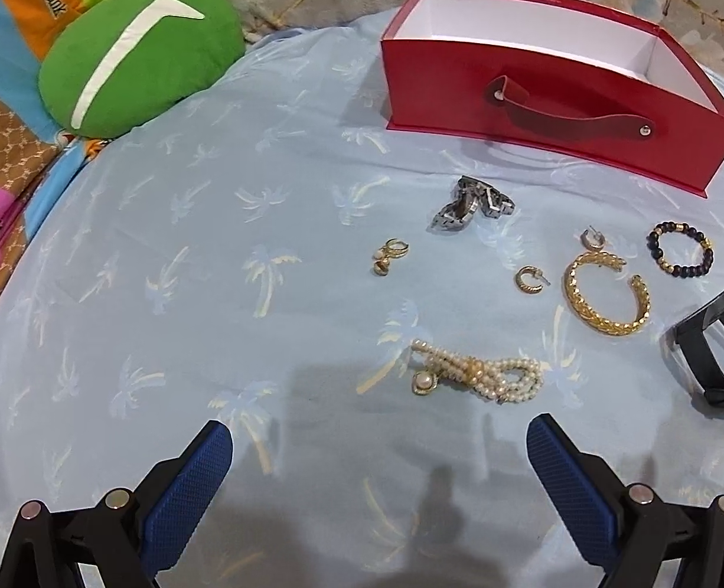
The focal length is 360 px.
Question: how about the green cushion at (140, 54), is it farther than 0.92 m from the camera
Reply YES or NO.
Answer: NO

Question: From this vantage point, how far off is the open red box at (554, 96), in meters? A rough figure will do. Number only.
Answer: 0.23

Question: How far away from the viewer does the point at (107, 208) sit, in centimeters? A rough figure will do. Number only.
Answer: 33

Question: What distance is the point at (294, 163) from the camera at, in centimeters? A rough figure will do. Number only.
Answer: 30

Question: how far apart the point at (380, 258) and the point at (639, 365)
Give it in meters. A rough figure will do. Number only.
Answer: 0.17

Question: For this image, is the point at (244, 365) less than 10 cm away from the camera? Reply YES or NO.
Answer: NO

